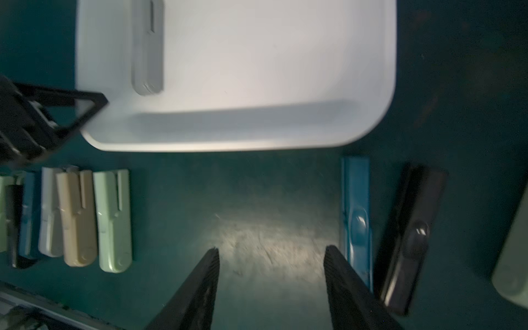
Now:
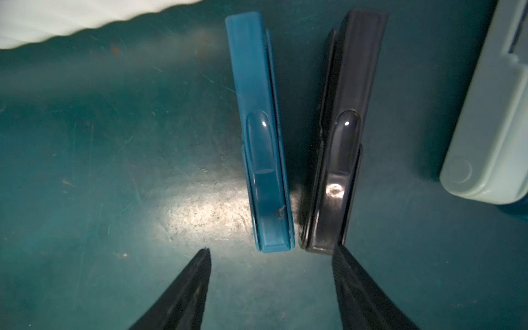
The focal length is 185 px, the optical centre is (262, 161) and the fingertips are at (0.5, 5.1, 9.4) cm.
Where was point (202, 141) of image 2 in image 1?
[309, 210]
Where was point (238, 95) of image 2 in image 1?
[350, 199]
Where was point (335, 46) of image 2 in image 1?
[411, 178]
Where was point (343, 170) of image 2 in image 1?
[414, 258]
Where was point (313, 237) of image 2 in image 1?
[386, 299]
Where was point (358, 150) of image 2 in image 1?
[426, 247]
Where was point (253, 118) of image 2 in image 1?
[357, 213]
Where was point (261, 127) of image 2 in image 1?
[361, 220]
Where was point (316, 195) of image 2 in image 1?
[392, 269]
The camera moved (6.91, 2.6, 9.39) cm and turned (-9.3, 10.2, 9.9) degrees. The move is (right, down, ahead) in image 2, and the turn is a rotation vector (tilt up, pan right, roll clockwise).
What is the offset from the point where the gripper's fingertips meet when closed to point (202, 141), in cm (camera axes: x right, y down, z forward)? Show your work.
Match in image 1: (309, 210)
Lens distortion: small
With the camera's turn undone = (309, 210) rotated by (9.3, -10.2, -9.9) degrees = (279, 173)
Disparity in x = 279 - 202 = 77 px
Pixels from centre = 279 - 262 = 17 px
Depth = (focal length * move right - pixels from centre * move ahead) / disparity = (185 * 6.91 - 17 * 9.39) / 77 = (1278.35 - 159.63) / 77 = 1118.72 / 77 = 14.5 cm
Right of the camera: about -4.7 cm
Down from the camera: about -1.4 cm
Offset = (right, down, depth) - fingertips = (-4.7, -1.4, 14.5) - (0.5, 5.1, 9.4) = (-5.2, -6.5, 5.1) cm
Between the fingers? no
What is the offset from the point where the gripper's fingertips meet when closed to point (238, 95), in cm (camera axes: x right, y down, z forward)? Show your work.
Match in image 1: (350, 199)
Lens distortion: small
With the camera's turn undone = (350, 199) rotated by (9.3, -10.2, -9.9) degrees = (314, 155)
Disparity in x = 314 - 238 = 76 px
Pixels from centre = 314 - 262 = 52 px
Depth = (focal length * move right - pixels from centre * move ahead) / disparity = (185 * 6.91 - 52 * 9.39) / 76 = (1278.35 - 488.28) / 76 = 790.07 / 76 = 10.4 cm
Right of the camera: about -1.4 cm
Down from the camera: about -3.4 cm
Offset = (right, down, depth) - fingertips = (-1.4, -3.4, 10.4) - (0.5, 5.1, 9.4) = (-1.9, -8.5, 1.0) cm
Between the fingers? no
